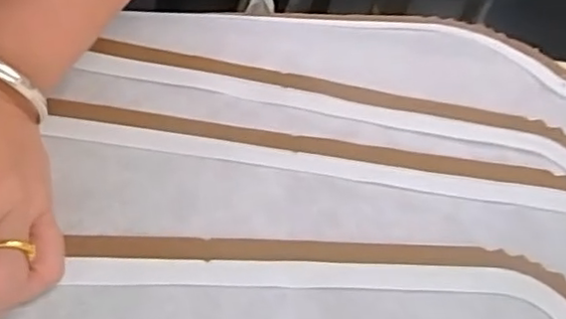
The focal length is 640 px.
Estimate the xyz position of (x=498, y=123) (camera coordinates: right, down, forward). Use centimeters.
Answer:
(10.5, -1.7, 35.9)

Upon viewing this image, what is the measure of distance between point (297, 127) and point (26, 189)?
0.145 m

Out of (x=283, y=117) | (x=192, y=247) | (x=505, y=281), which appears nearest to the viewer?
(x=192, y=247)

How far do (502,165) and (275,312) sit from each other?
14.2cm

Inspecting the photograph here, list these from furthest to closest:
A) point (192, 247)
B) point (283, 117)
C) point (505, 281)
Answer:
1. point (283, 117)
2. point (505, 281)
3. point (192, 247)

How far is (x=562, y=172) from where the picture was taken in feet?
1.155

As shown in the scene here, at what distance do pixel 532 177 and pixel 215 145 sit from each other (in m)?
0.152

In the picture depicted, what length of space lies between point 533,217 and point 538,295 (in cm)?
4.1

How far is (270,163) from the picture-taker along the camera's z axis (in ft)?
1.022

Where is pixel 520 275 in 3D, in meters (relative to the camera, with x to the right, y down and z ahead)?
(0.099, 0.051, 0.306)

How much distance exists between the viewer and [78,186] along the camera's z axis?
278mm

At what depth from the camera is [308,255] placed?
0.288 meters

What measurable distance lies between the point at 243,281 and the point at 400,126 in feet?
0.410

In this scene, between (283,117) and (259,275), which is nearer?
(259,275)

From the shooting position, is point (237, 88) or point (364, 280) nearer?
point (364, 280)

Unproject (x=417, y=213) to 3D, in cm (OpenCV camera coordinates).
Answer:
(5.9, 2.5, 31.6)

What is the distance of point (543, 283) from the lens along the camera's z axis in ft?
1.002

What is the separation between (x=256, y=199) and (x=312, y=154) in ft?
0.133

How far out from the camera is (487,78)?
0.380 m

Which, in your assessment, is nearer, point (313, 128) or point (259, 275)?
point (259, 275)

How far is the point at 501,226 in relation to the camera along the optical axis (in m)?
0.321

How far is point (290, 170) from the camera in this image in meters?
0.312

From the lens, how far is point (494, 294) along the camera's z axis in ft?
0.977
